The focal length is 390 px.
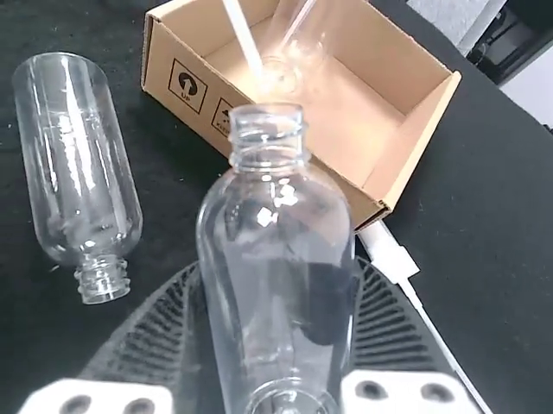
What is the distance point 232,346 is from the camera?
0.433ft

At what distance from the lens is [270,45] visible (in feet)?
0.915

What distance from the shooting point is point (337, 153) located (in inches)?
10.35

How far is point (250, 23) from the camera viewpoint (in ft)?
0.923

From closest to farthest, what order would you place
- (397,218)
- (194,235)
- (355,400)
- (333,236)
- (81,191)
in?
(355,400)
(333,236)
(81,191)
(194,235)
(397,218)

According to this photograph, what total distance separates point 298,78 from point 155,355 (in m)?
0.218

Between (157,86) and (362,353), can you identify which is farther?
(157,86)

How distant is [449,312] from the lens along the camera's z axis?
0.240m

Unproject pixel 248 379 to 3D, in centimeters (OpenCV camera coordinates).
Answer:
(-0.8, 6.0, 13.2)

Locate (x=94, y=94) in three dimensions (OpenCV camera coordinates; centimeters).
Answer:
(-8.2, -5.0, 18.3)

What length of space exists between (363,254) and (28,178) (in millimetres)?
175

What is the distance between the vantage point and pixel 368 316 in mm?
121

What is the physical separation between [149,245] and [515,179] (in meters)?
0.290

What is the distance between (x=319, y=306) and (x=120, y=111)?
6.21 inches

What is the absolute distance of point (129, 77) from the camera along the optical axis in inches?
8.89

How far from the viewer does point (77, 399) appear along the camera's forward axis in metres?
0.092

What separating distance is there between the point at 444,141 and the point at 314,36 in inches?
5.07

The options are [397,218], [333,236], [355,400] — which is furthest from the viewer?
[397,218]

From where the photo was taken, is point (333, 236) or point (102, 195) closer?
point (333, 236)

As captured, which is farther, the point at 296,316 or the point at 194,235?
the point at 194,235

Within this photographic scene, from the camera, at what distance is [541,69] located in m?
1.053

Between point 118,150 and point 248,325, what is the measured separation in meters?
0.104

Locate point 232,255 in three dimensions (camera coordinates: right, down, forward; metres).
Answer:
(-0.013, 0.017, 0.125)
